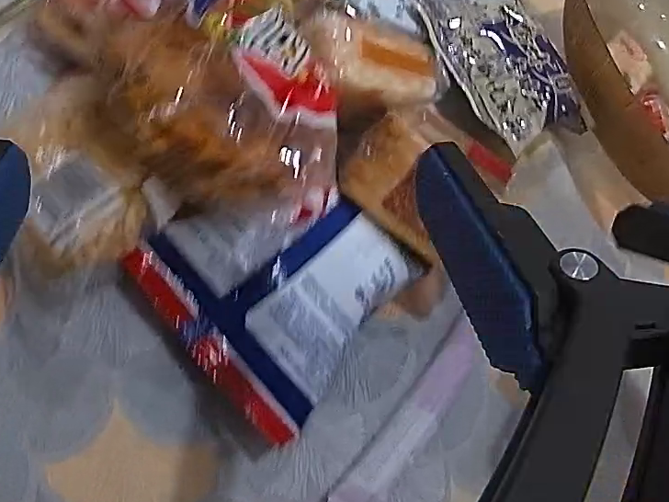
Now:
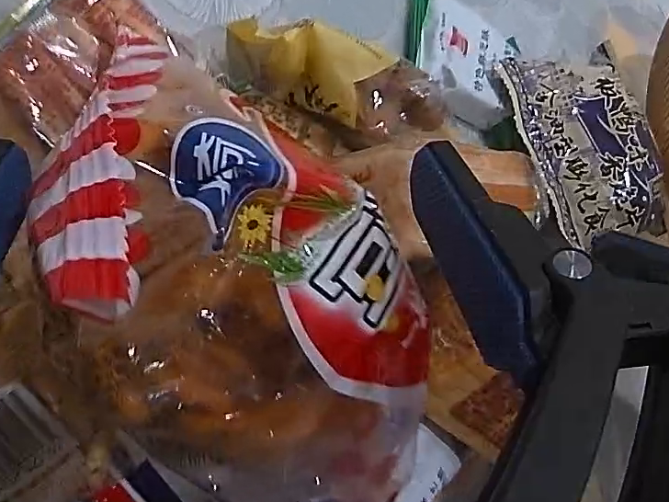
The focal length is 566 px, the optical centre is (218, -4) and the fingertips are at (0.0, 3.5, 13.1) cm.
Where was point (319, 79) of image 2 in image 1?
out of view
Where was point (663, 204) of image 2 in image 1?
[574, 100]
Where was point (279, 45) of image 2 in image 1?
out of view
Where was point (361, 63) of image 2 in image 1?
out of view
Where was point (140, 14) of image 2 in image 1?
out of view
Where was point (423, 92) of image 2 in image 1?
[346, 6]
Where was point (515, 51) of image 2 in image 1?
out of view
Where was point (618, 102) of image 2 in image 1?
[519, 21]
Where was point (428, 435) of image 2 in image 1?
[370, 225]
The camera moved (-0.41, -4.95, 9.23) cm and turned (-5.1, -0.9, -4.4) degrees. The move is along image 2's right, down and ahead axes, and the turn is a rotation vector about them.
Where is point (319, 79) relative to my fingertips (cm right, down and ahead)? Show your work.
Match in image 1: out of view, so can't triangulate
Depth by eye ≈ 17.6 cm
Right of the camera = (x − centre x) × depth / focal length = (319 − 218) × 17.6 / 566 = 3.1 cm
Down from the camera = (y − centre y) × depth / focal length = (79 − (-4)) × 17.6 / 566 = 2.6 cm
Offset = (right, down, depth) − fingertips = (3.1, 2.6, 17.6) − (0.0, 3.5, 13.1) = (3.1, -0.9, 4.5) cm
Is that point where the fingertips would close? no
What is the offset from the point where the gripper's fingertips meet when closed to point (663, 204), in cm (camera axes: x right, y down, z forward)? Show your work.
Match in image 1: (574, 100)
Lens distortion: too large to triangulate
Depth by eye ≈ 21.0 cm
Right of the camera ≈ 23.0 cm
Down from the camera ≈ 10.8 cm
Offset = (right, down, depth) − fingertips = (23.0, 10.8, 21.0) − (0.0, 3.5, 13.1) = (23.0, 7.3, 7.9) cm
Is that point where the fingertips would close? no
